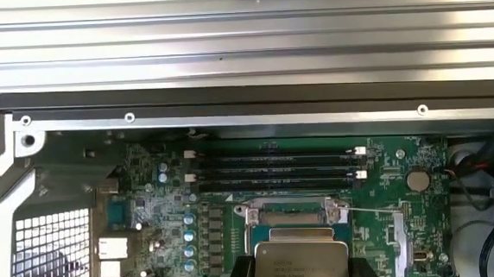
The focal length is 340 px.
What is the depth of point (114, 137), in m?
0.254
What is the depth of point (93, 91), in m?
0.162
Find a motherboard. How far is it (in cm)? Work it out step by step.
Location: (313, 203)
Opposite edges: (137, 239), (449, 236)
Size in the image = sqrt((449 - 137)^2 + (239 - 236)^2) = 312 px
Physical size ≈ 28.4 cm
Distance = focal length * physical size / size in the image = 340 * 28.4 / 312 = 30.9 cm
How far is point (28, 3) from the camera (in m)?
0.346
